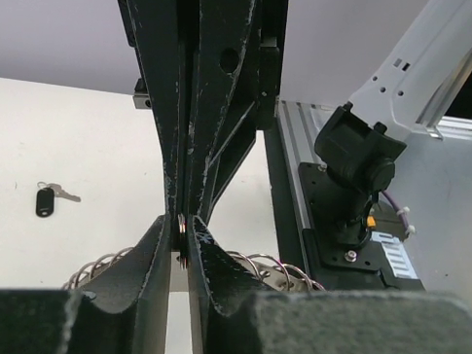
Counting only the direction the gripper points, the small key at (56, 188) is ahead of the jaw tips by 23 cm.
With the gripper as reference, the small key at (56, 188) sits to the left.
